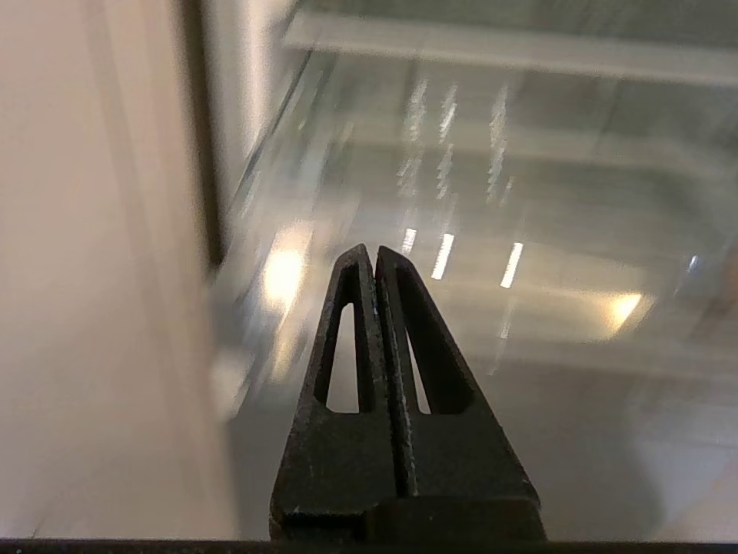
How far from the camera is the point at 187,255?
0.57 metres

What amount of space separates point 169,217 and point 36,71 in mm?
185

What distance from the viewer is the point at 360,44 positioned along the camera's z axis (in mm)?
465

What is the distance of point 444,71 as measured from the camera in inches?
19.70

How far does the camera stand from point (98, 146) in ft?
1.60

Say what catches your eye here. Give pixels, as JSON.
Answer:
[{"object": "drawer", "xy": [453, 230]}]

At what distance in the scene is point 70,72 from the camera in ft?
1.45

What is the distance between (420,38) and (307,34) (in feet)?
0.35

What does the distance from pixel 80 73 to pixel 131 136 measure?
0.230 ft

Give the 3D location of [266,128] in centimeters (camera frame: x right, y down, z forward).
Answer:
(-10.0, -14.4, 47.5)

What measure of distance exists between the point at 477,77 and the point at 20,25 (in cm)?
43.0

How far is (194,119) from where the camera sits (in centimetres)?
47.2

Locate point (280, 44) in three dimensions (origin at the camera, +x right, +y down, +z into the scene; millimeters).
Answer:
(-79, -206, 434)

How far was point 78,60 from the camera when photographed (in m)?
0.43

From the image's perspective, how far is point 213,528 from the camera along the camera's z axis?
3.224ft
